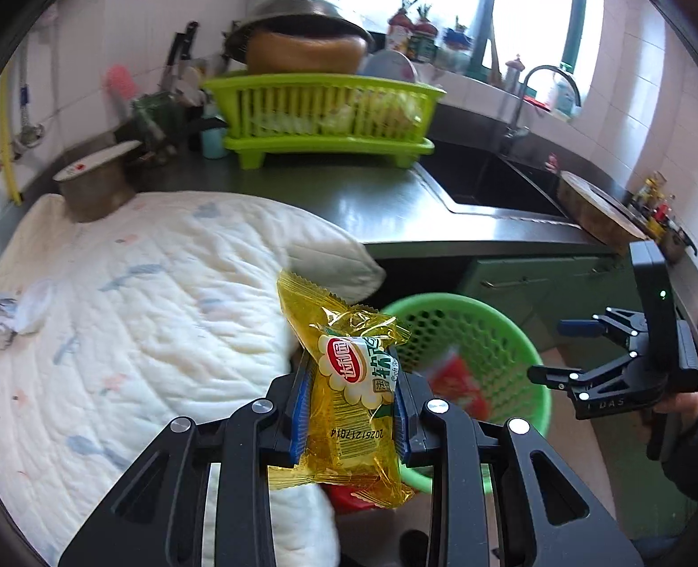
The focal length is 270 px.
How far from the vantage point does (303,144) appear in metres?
0.422

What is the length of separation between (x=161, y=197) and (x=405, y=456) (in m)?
0.482

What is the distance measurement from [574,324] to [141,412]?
417 millimetres

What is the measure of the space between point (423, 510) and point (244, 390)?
89.2 centimetres

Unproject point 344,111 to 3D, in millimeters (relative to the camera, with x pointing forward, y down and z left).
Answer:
(403, -295, 8)

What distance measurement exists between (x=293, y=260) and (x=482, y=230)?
29.8 cm

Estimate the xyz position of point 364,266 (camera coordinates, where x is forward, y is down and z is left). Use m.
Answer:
(0.359, -0.023, -0.020)

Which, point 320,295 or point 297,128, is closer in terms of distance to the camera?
point 320,295

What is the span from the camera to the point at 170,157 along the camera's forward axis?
47.7 cm

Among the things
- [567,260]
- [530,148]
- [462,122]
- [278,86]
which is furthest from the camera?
[530,148]

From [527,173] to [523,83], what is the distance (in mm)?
326

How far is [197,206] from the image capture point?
1.124ft

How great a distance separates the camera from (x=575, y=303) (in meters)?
0.699

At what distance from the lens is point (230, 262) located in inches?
10.39

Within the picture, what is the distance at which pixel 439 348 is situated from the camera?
0.431m

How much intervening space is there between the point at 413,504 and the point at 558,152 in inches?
58.21

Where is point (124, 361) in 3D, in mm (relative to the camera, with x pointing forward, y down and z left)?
(178, 70, 203)

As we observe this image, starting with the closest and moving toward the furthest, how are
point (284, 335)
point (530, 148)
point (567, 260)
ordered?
point (284, 335) → point (567, 260) → point (530, 148)

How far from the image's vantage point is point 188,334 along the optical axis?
0.680 ft

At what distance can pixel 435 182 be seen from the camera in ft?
1.596

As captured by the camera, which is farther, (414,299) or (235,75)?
(235,75)

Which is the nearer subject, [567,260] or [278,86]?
[278,86]

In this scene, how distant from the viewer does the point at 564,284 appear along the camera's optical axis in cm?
56.9
